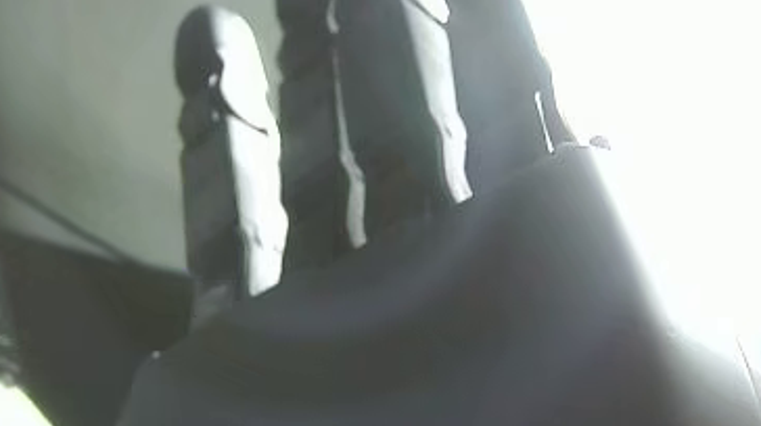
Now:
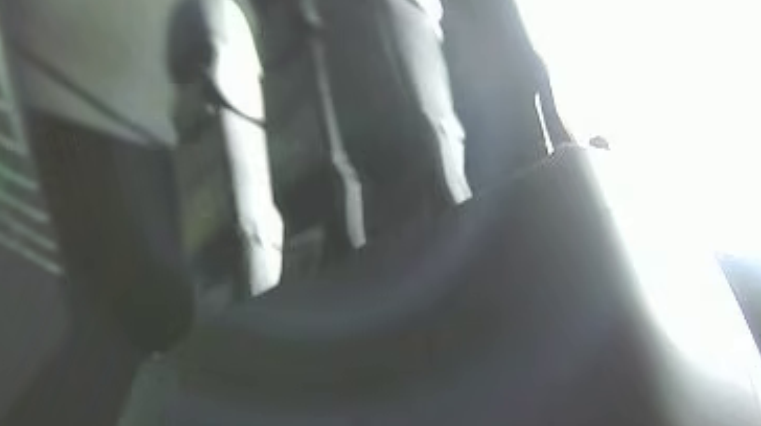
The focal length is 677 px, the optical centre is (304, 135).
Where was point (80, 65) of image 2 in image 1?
[46, 186]
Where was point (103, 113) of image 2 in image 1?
[69, 230]
